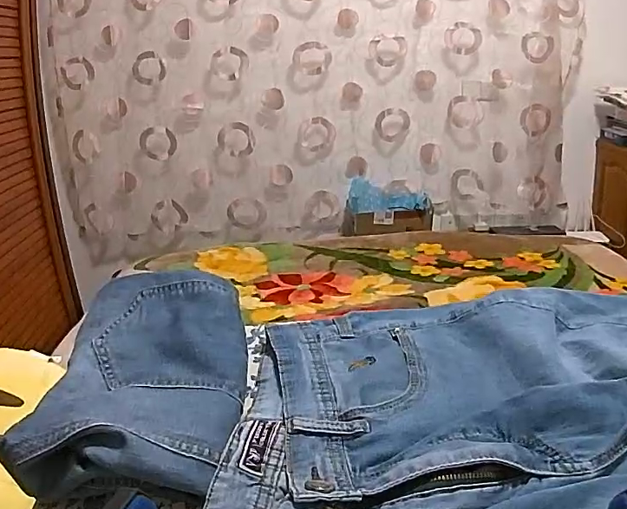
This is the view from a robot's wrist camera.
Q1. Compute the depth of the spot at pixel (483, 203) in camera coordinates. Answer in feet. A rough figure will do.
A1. Approximately 7 ft.

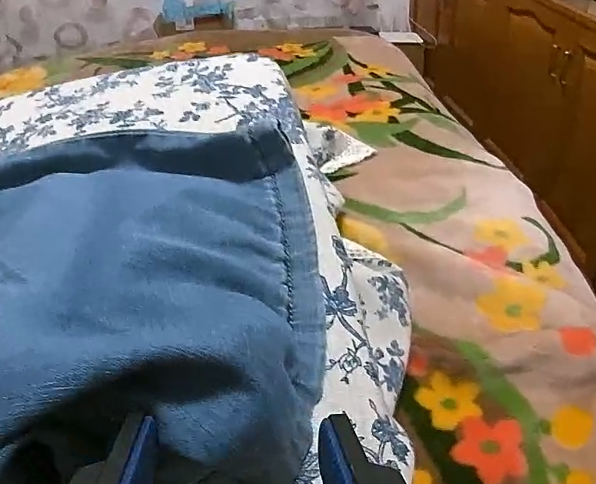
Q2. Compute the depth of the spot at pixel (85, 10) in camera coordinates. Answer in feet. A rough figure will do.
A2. Approximately 6 ft.

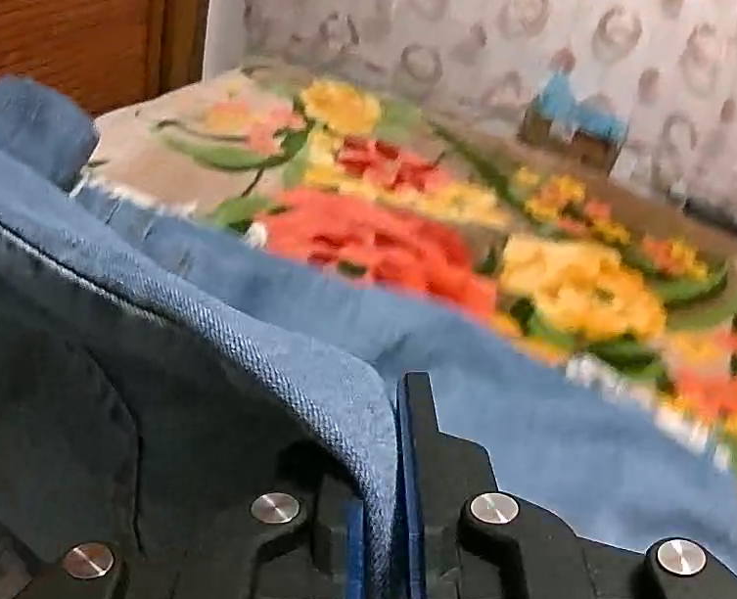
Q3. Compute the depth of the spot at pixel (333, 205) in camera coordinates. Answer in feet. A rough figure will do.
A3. Approximately 3 ft.

